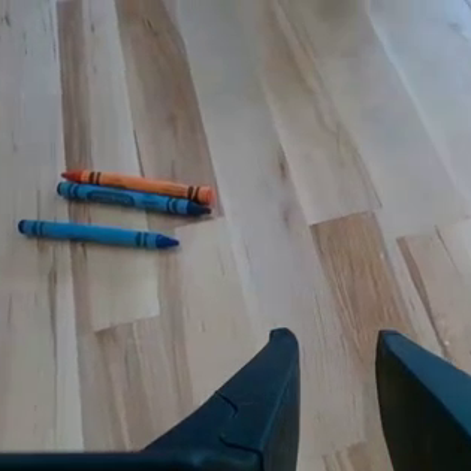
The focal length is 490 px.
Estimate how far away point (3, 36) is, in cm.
35.4
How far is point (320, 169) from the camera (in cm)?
29.1
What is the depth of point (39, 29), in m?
0.357
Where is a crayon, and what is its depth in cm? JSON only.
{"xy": [38, 229], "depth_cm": 27.2}
